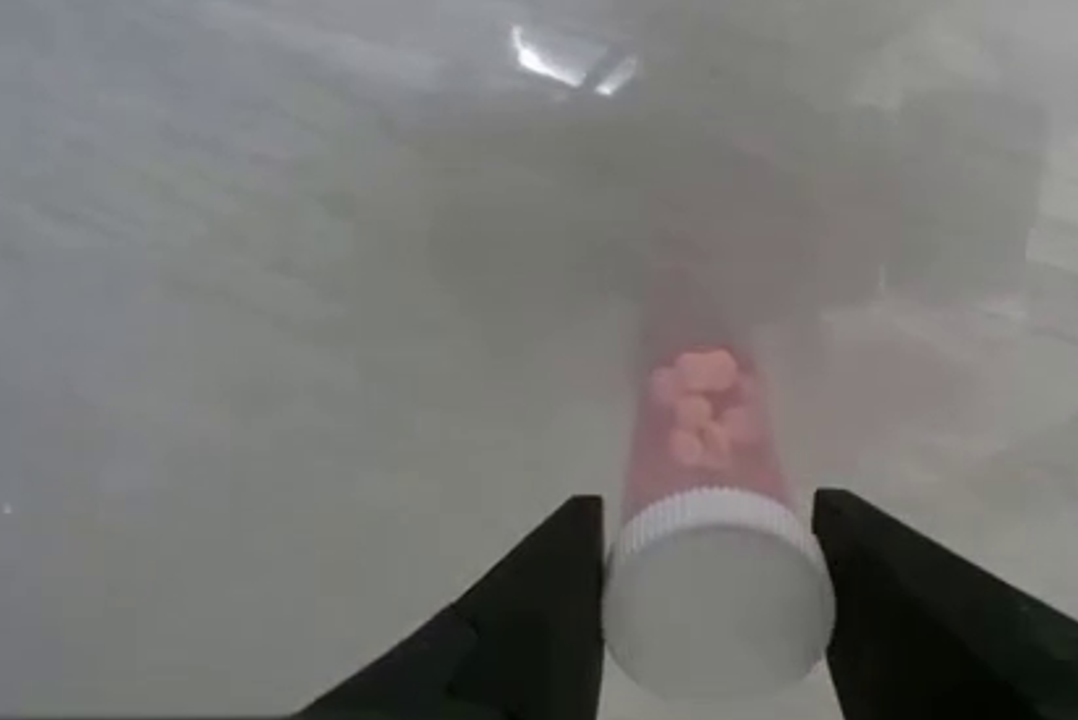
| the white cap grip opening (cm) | 2.3 |
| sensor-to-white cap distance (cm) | 8.5 |
